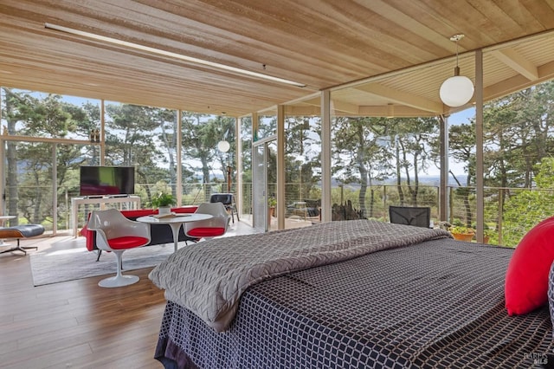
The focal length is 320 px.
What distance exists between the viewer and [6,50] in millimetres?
4090

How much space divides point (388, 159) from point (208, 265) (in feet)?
13.3

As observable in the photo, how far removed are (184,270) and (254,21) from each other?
8.21 feet

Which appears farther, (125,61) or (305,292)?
(125,61)

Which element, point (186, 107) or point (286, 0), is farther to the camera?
point (186, 107)

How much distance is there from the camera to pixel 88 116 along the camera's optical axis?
275 inches

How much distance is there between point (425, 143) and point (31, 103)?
733 centimetres

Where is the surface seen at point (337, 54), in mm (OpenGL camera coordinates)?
(755, 1634, -4027)

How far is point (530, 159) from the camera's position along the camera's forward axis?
141 inches

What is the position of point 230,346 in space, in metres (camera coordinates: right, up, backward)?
(-0.21, -0.74, -1.46)

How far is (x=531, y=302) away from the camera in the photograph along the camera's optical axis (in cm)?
116

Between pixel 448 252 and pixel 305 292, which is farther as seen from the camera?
pixel 448 252

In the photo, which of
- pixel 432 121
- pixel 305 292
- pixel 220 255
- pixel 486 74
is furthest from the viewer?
pixel 432 121

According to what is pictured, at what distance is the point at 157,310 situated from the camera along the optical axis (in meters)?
2.95

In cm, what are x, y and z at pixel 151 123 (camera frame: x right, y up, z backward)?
(-299, 145, -762)

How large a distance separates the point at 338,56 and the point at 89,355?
3.97 meters

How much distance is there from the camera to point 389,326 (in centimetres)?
104

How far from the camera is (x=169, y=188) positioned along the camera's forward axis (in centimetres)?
783

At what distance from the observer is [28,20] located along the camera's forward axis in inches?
126

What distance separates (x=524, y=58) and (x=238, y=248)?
3.97 meters

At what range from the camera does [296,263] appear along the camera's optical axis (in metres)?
1.63

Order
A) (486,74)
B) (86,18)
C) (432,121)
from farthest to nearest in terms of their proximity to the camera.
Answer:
1. (432,121)
2. (486,74)
3. (86,18)

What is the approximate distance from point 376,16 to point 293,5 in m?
0.84
